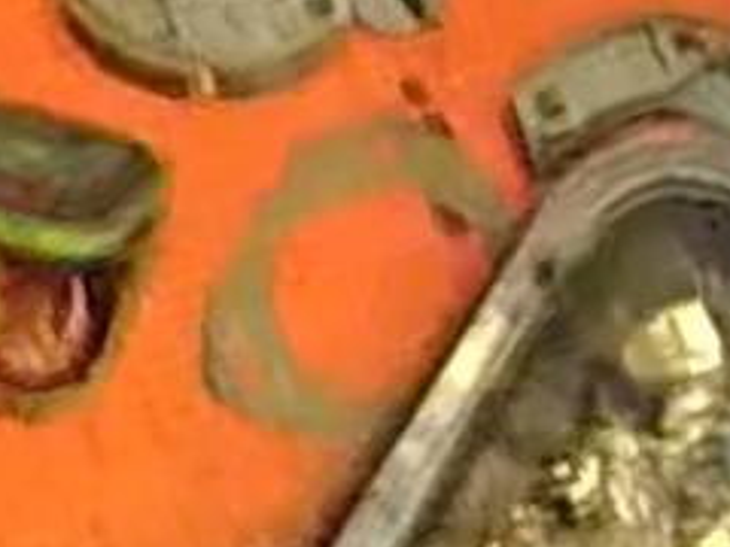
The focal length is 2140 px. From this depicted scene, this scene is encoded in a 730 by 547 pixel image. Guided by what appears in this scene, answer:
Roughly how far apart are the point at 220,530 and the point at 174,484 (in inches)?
0.74

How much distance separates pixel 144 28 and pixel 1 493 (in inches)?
5.60

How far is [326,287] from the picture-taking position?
2.003 ft

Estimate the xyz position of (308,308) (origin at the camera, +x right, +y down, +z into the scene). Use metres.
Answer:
(-0.016, 0.010, 0.608)

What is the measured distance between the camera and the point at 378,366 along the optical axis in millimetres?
601

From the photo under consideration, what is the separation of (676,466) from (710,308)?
0.150ft

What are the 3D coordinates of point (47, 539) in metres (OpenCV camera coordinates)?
(-0.087, 0.073, 0.580)

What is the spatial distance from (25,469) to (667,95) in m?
0.211

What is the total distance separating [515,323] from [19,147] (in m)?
0.146

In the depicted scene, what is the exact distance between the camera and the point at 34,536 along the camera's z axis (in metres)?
0.580

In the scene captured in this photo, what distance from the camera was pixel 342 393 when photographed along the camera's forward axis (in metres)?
0.599

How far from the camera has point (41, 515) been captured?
582mm

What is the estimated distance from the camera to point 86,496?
1.921ft

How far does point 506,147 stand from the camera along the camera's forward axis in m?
0.621

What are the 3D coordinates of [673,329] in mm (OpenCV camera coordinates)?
(85, 16, 590)

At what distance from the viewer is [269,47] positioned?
24.72 inches

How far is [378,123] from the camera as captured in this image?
2.062 ft
